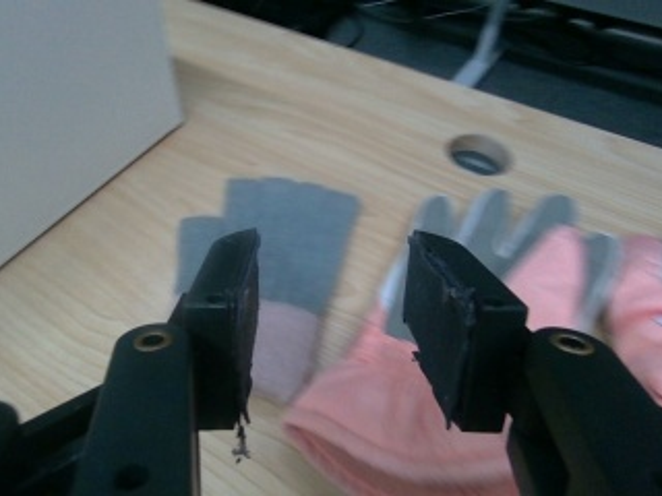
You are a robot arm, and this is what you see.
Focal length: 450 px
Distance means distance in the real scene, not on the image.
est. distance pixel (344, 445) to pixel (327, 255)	4.9 inches
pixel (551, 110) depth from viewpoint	56.6 inches
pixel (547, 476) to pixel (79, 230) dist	11.8 inches
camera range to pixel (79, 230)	11.3 inches
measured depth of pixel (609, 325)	10.1 inches
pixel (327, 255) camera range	11.0 inches
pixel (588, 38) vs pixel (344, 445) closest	Pixel (344, 445)
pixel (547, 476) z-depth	2.6 inches
